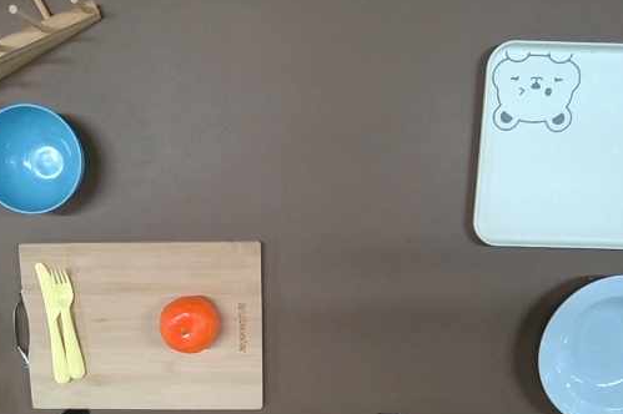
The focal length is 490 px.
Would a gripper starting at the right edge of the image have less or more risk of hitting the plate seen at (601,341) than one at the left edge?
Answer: more
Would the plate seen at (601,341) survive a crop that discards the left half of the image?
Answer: yes
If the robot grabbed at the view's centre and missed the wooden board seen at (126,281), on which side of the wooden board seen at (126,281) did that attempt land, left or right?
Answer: right
